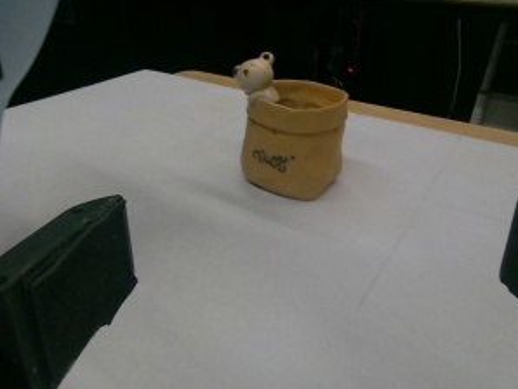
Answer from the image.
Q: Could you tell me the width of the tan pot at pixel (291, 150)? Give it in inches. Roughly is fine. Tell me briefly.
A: The estimated width of the tan pot at pixel (291, 150) is 3 in.
